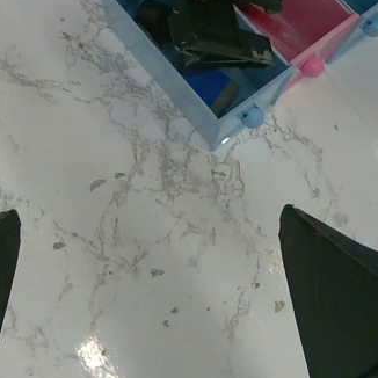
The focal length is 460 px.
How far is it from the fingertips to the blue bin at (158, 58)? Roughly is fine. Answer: ~24 cm
